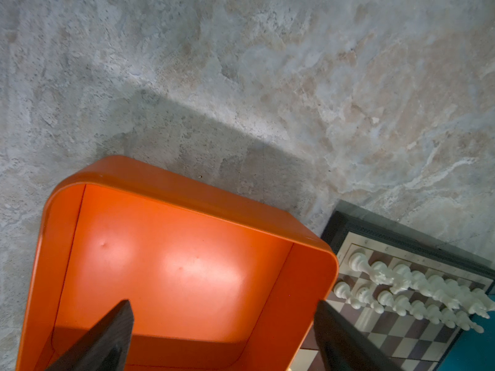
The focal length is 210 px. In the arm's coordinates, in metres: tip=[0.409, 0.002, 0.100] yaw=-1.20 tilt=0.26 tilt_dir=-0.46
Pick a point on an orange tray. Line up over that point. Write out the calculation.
Orange tray: pixel (224, 273)
Spot straight below the gripper: (200, 224)
Gap right in the picture ≈ 0.020 m
Gap up in the picture ≈ -0.050 m
Picture right, in the arm's axes = (cos(yaw), sin(yaw)) = (cos(-1.20), sin(-1.20)) = (0.362, -0.932)
Picture up, in the arm's axes = (-sin(yaw), cos(yaw)) = (0.932, 0.362)
Move = gap right * picture right + gap up * picture up = 0.020 * (0.362, -0.932) + (-0.050) * (0.932, 0.362) = (-0.039, -0.037) m
New position = tip + move = (0.409, 0.002) + (-0.039, -0.037) = (0.370, -0.035) m
Distance to move = sqrt((-0.039)^2 + (-0.037)^2) = 0.054 m
Lined up already (within 0.02 m)? 0.054 >= 0.02, so no
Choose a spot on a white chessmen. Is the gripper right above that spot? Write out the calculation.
White chessmen: pixel (399, 303)
Spot straight below the gripper: (200, 224)
Gap right in the picture ≈ 0.220 m
Gap up in the picture ≈ -0.106 m
Picture right, in the arm's axes = (cos(yaw), sin(yaw)) = (cos(-1.20), sin(-1.20)) = (0.362, -0.932)
Picture up, in the arm's axes = (-sin(yaw), cos(yaw)) = (0.932, 0.362)
Move = gap right * picture right + gap up * picture up = 0.220 * (0.362, -0.932) + (-0.106) * (0.932, 0.362) = (-0.019, -0.243) m
New position = tip + move = (0.409, 0.002) + (-0.019, -0.243) = (0.390, -0.241) m
Distance to move = sqrt((-0.019)^2 + (-0.243)^2) = 0.244 m
Lined up (within 0.02 m)? 0.244 >= 0.02, so no
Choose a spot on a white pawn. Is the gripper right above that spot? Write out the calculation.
White pawn: pixel (364, 295)
Spot straight below the gripper: (200, 224)
Gap right in the picture ≈ 0.168 m
Gap up in the picture ≈ -0.086 m
Picture right, in the arm's axes = (cos(yaw), sin(yaw)) = (cos(-1.20), sin(-1.20)) = (0.362, -0.932)
Picture up, in the arm's axes = (-sin(yaw), cos(yaw)) = (0.932, 0.362)
Move = gap right * picture right + gap up * picture up = 0.168 * (0.362, -0.932) + (-0.086) * (0.932, 0.362) = (-0.019, -0.188) m
New position = tip + move = (0.409, 0.002) + (-0.019, -0.188) = (0.390, -0.186) m
Distance to move = sqrt((-0.019)^2 + (-0.188)^2) = 0.189 m
Lined up (within 0.02 m)? 0.189 >= 0.02, so no
